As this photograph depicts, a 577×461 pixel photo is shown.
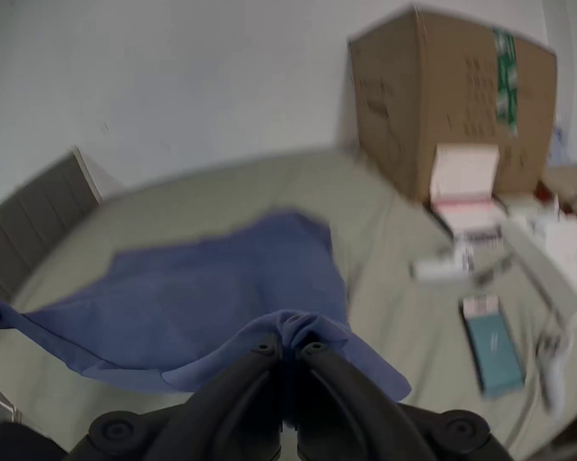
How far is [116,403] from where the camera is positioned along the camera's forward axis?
0.211m

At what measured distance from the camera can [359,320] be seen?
300 millimetres

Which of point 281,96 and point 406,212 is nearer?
point 406,212

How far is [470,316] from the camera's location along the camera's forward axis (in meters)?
0.260

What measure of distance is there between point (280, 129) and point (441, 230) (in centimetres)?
84.6

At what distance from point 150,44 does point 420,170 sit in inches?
46.59

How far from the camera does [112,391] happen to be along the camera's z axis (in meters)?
0.225

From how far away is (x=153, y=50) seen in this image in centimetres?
76.0

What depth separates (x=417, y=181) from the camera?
55.2 cm

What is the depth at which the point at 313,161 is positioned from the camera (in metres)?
0.756

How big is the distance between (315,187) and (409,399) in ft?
1.674

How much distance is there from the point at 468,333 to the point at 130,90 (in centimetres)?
142.5

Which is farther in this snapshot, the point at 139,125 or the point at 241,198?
the point at 139,125

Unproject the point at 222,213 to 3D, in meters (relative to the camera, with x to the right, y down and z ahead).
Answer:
(-0.162, -0.042, 0.575)

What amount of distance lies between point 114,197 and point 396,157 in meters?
1.105

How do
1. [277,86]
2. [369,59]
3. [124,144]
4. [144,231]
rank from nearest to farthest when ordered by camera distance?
[144,231] → [369,59] → [277,86] → [124,144]

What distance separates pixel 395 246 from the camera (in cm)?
39.9

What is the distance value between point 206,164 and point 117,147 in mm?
530

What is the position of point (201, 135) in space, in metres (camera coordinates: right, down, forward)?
(-0.412, -0.454, 1.034)

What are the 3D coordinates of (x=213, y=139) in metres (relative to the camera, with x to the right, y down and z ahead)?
(-0.355, -0.432, 1.052)

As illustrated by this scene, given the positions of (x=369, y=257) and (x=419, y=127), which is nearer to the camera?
(x=369, y=257)

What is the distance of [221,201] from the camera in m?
0.629

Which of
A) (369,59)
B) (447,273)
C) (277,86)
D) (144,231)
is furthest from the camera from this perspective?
(277,86)
